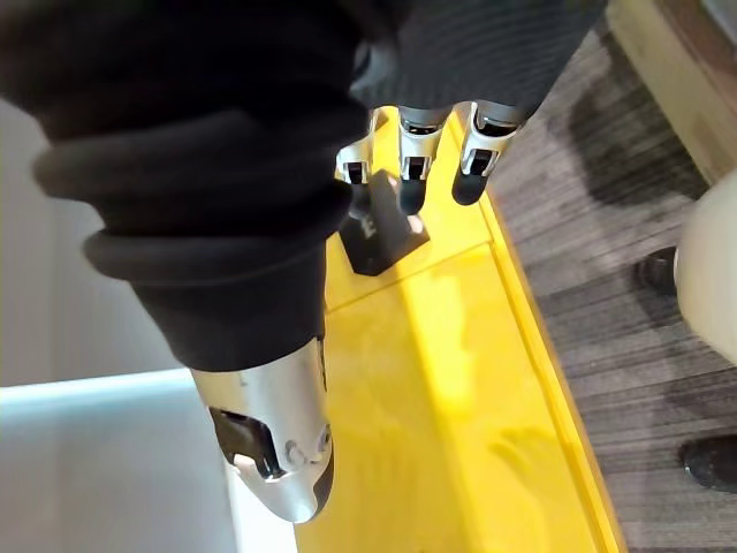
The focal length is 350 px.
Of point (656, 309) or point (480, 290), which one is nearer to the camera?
point (480, 290)

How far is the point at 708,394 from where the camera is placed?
45.0 cm

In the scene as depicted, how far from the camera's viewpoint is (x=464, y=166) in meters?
0.16

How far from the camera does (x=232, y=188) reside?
0.160ft

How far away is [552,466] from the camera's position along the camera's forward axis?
1.187ft

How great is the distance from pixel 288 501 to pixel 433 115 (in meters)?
0.14

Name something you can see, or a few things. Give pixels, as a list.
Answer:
- small black block [387, 230]

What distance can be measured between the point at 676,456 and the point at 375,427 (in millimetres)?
405

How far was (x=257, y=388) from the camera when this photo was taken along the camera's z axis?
0.06 m

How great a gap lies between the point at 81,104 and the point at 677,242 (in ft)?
2.12

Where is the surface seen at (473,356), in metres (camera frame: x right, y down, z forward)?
(0.135, 0.079, 0.414)

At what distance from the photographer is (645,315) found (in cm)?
49.6

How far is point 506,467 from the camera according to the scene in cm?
38.7

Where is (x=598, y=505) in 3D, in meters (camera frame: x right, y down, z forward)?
(0.233, 0.211, 0.340)

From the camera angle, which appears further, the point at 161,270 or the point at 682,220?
the point at 682,220

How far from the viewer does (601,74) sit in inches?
21.64

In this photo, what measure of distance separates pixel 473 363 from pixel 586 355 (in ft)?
0.80

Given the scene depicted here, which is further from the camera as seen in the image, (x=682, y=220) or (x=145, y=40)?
(x=682, y=220)
